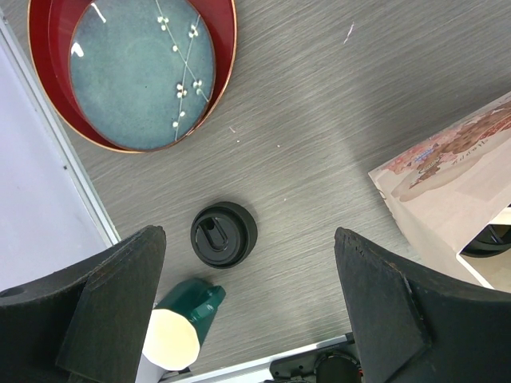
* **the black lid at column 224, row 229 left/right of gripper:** left
